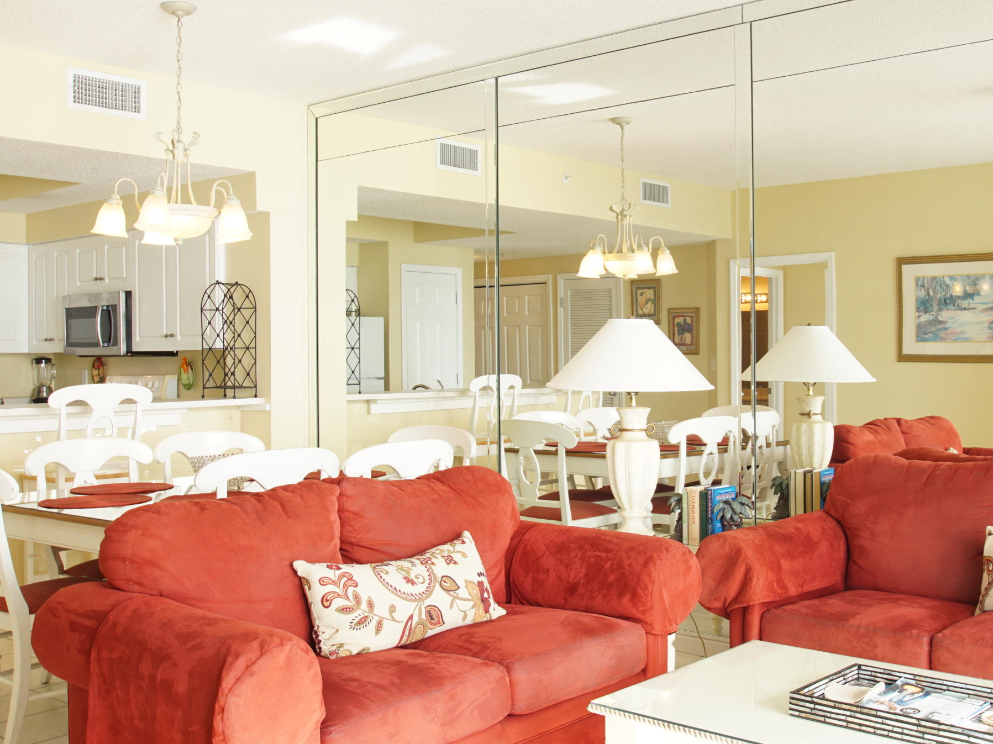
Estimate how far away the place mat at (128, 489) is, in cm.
448.5
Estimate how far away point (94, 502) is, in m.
3.975
